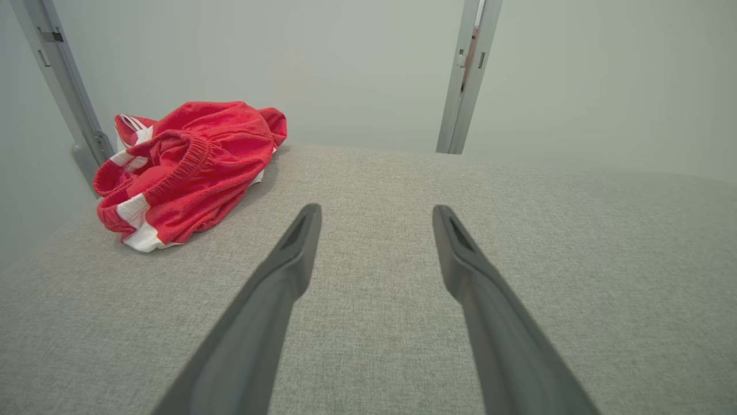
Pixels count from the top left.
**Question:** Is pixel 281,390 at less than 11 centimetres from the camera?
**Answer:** Nope.

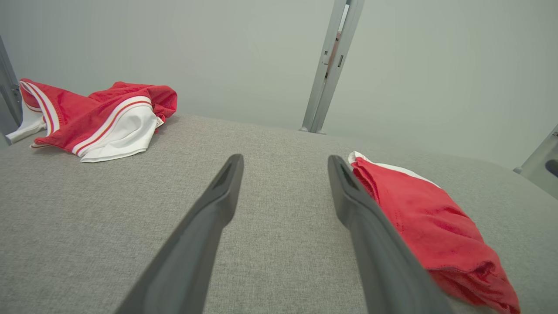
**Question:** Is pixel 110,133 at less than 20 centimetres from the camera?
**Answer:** Nope.

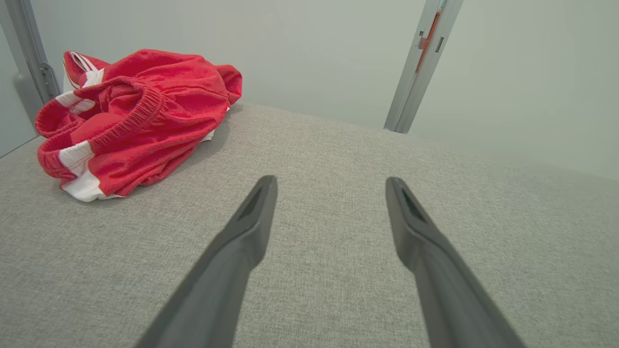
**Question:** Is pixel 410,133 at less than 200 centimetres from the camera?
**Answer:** Yep.

